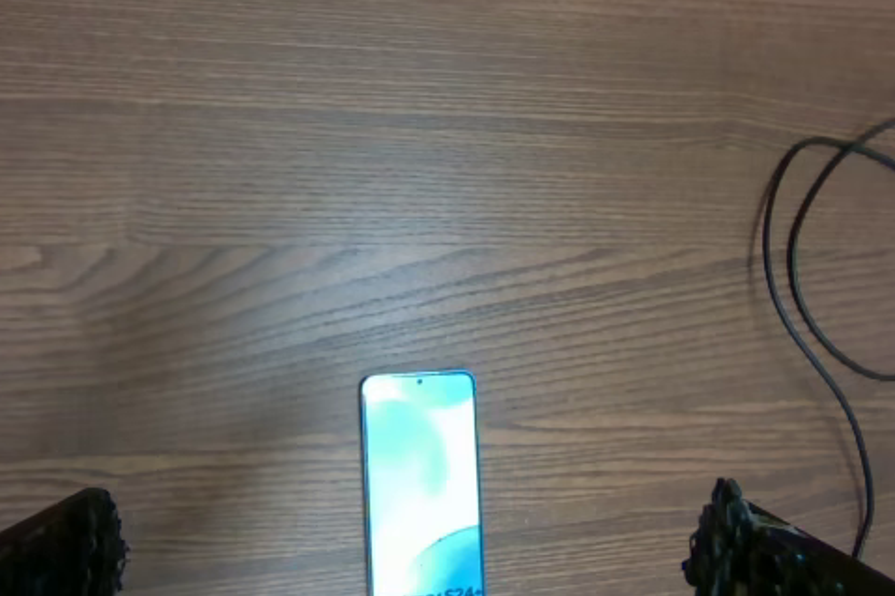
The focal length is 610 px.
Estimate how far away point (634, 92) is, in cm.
45.7
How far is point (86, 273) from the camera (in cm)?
35.7
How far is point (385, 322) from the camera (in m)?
0.399
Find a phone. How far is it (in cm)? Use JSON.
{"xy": [419, 404], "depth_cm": 39.2}
